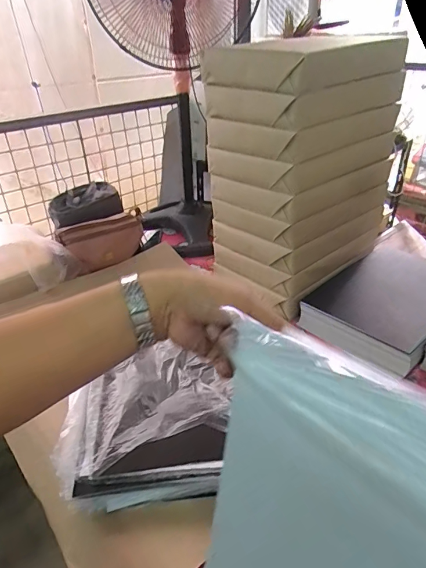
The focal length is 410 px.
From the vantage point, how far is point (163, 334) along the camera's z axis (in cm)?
35.3

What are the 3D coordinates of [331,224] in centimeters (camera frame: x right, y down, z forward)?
(27.3, -13.7, 93.1)

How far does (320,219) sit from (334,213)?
0.049 m

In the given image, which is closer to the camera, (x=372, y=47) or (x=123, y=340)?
(x=123, y=340)

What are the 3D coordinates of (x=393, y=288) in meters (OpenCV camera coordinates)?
(0.403, 0.011, 0.904)

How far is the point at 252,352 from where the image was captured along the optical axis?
30.0 centimetres

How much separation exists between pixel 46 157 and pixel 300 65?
0.859 metres

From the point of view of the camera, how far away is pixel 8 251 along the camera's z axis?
1015 millimetres

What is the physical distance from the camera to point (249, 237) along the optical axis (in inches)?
37.31

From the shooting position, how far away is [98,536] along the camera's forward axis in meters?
0.568

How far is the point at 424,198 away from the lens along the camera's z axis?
6.073 ft

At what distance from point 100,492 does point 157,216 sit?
0.989 metres

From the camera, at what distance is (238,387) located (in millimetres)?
340

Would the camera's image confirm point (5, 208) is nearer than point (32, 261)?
No

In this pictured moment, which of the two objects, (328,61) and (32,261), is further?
(32,261)

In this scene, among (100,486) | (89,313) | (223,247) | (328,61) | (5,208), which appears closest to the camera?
(89,313)

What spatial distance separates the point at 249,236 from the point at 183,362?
34.9 centimetres

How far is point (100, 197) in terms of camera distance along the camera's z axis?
4.101ft

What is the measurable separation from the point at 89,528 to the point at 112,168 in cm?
111.2

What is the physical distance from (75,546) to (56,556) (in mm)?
798

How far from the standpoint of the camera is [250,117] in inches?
33.28

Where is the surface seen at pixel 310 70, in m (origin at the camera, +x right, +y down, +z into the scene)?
(0.167, -0.367, 0.697)

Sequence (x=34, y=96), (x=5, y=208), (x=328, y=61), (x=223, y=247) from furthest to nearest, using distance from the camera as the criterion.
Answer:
1. (x=34, y=96)
2. (x=5, y=208)
3. (x=223, y=247)
4. (x=328, y=61)
